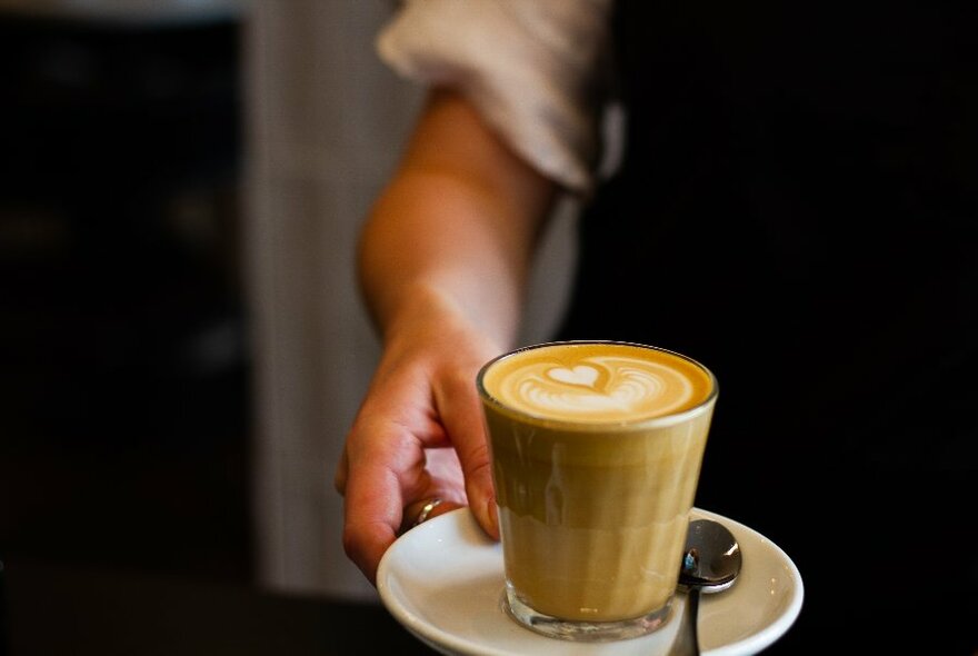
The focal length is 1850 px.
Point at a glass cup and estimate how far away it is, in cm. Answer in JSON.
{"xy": [595, 481], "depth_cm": 63.7}
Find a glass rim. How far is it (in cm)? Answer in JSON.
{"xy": [598, 424], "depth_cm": 62.6}
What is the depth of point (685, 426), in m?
0.637
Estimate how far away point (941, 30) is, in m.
0.842
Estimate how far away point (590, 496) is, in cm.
64.2
